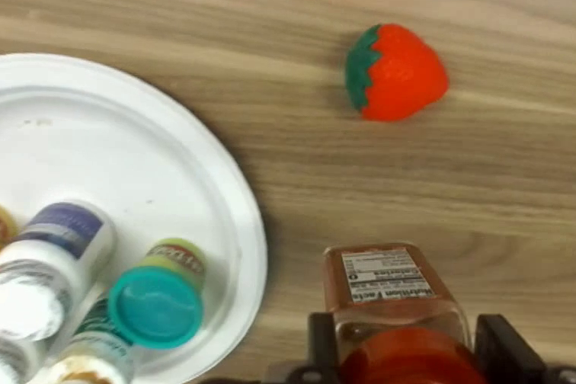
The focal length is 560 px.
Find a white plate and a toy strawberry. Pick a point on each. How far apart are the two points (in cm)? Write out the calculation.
White plate: at (27, 130), depth ~ 30.9 cm
Toy strawberry: at (397, 81), depth ~ 25.7 cm
Gap in the image plane ~ 19.6 cm
Depth gap = 30.9 - 25.7 = 5.2 cm
Total distance = sqrt(gap in the image plane**2 + depth gap**2) = sqrt(19.6**2 + 5.2**2) = 20.3 cm
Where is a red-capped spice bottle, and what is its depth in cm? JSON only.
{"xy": [411, 376], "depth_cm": 14.5}
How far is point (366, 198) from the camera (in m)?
0.331
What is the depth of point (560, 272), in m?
0.357
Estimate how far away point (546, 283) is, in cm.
36.1
